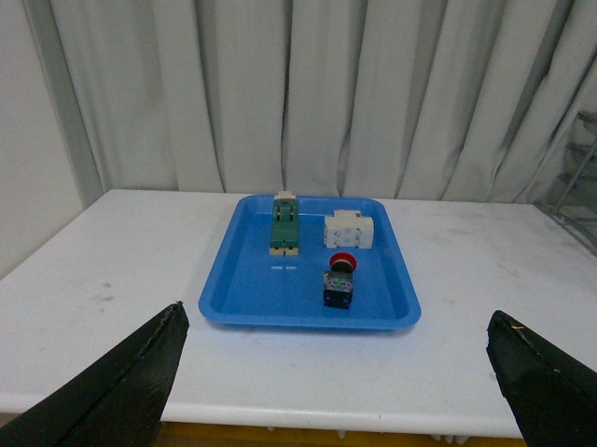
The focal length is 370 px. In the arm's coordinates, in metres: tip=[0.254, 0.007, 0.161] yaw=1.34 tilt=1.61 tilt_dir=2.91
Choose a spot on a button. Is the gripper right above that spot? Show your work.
Button: at (340, 277)
Where the gripper would land: below the picture
Gap right in the picture ≈ 0.053 m
Gap up in the picture ≈ 0.313 m
Picture right, in the arm's axes = (cos(yaw), sin(yaw)) = (cos(1.34), sin(1.34)) = (0.229, 0.973)
Picture up, in the arm's axes = (-sin(yaw), cos(yaw)) = (-0.973, 0.229)
Move = gap right × picture right + gap up × picture up = 0.053 × (0.229, 0.973) + 0.313 × (-0.973, 0.229) = (-0.292, 0.123) m
New position = tip + move = (0.254, 0.007) + (-0.292, 0.123) = (-0.038, 0.130) m
Length of the move = √((-0.292)² + 0.123²) = 0.317 m
Lined up (within 0.02 m)? 0.317 ≥ 0.02, so no
